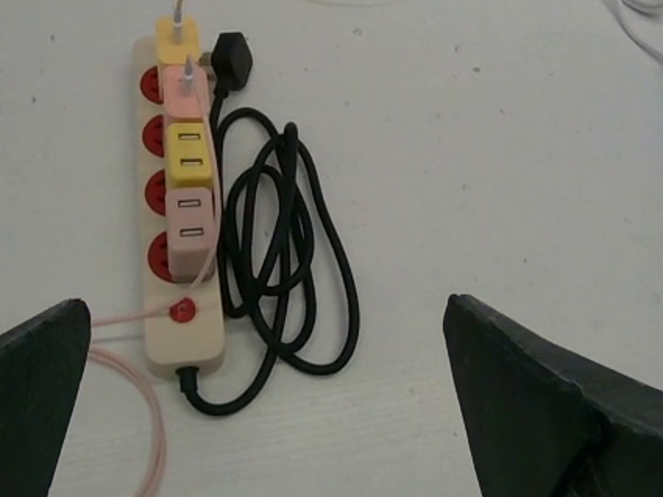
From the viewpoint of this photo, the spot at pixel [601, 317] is 17.2 inches away.
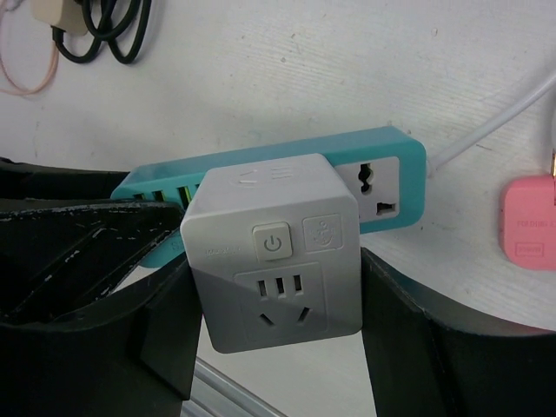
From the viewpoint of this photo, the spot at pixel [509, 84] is 8.3 inches away.
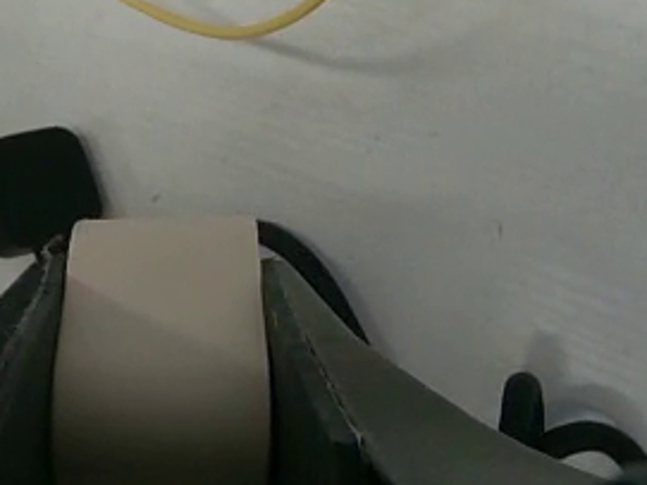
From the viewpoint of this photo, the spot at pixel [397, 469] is 2.9 inches away.
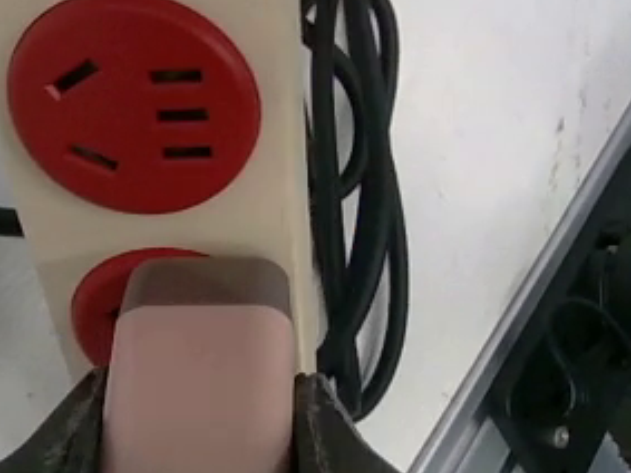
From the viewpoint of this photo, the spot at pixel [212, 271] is 5.2 inches away.
